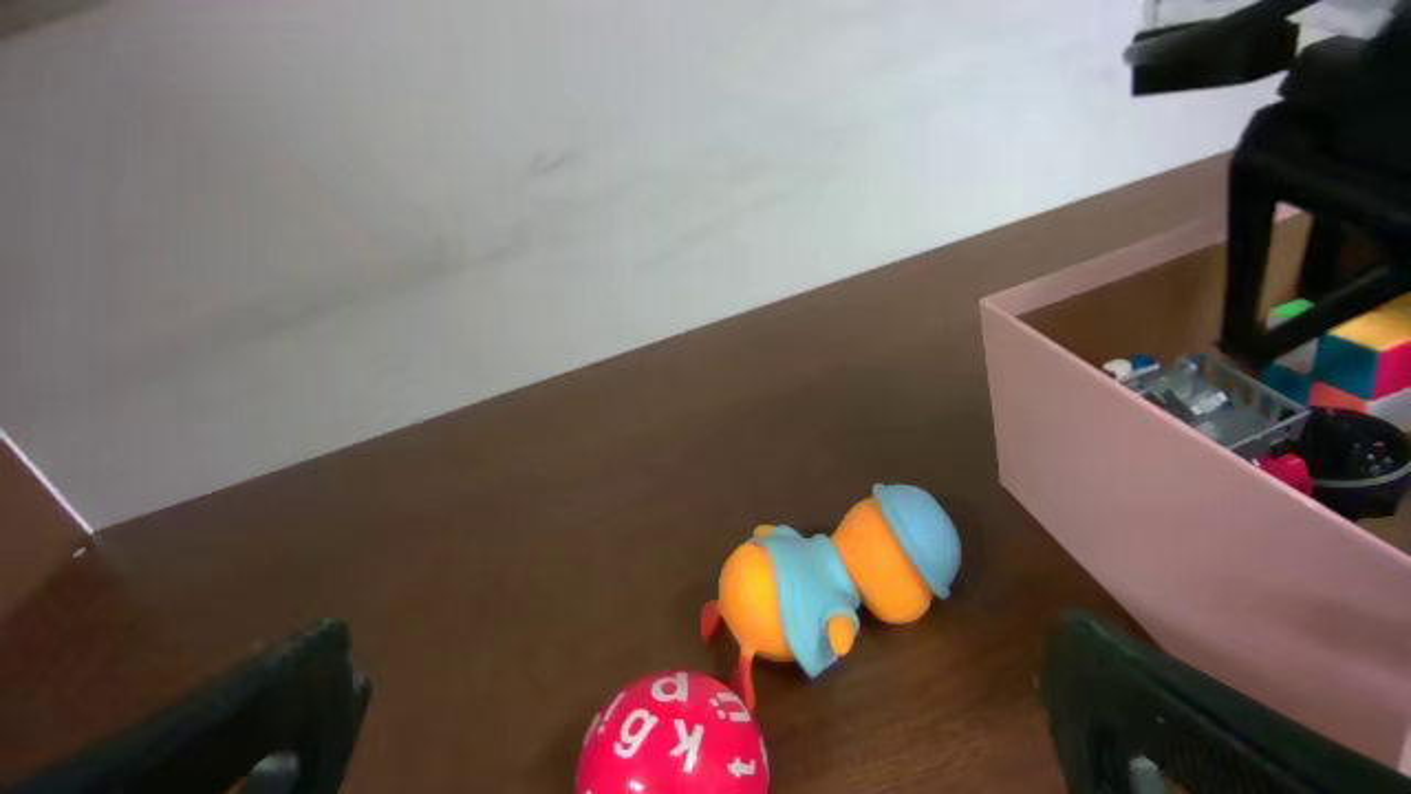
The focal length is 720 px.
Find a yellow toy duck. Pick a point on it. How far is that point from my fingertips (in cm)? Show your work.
Where the fingertips would meet: pixel (701, 652), depth ≈ 9.5 cm
Yellow toy duck: pixel (801, 581), depth ≈ 28.7 cm
Ahead = object depth - fingertip depth = 28.7 - 9.5 = 19.2 cm
Right of the fingertips ≈ 3.8 cm
Down from the fingertips ≈ 3.9 cm
Distance = √(ahead² + right² + down²) = √(19.2² + 3.8² + 3.9²) = 20.0 cm
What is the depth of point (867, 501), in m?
0.306
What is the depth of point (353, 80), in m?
0.517
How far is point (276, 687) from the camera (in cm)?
7.8
